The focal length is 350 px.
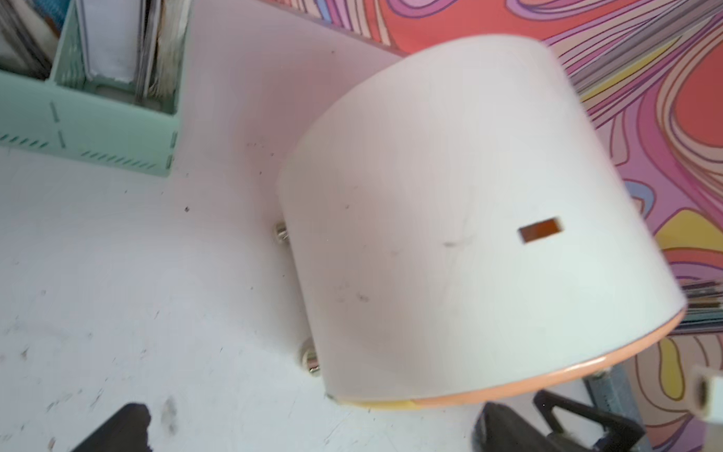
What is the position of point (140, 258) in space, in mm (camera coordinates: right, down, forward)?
(-193, 27, 282)

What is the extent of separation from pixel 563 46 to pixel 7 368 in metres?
0.897

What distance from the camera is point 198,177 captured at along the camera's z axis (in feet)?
1.095

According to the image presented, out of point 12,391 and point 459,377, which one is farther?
point 12,391

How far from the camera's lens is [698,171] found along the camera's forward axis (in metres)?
0.656

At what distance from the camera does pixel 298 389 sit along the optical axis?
1.072ft

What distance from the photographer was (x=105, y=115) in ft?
0.755

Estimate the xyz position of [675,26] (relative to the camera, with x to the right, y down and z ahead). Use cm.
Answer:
(52.9, -32.0, 68.4)

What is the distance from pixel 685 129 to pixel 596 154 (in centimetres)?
63.0

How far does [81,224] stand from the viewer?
0.263 metres

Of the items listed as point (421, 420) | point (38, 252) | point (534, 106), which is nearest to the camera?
point (534, 106)

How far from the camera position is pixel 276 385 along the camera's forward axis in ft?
1.035

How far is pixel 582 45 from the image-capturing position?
0.724 metres

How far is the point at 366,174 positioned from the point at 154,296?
0.699 ft

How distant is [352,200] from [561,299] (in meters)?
0.111

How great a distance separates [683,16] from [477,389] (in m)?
0.802

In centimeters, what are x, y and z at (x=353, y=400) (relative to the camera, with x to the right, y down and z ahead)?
(-0.7, 9.9, 21.4)

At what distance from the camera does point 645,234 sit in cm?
20.4

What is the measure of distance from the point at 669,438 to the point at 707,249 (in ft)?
0.979

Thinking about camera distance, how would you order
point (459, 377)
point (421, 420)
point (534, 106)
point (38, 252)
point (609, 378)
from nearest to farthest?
point (459, 377) < point (534, 106) < point (38, 252) < point (421, 420) < point (609, 378)

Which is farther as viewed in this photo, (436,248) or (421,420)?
(421,420)

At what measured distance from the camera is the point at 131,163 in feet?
0.941

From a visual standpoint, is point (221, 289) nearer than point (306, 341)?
Yes
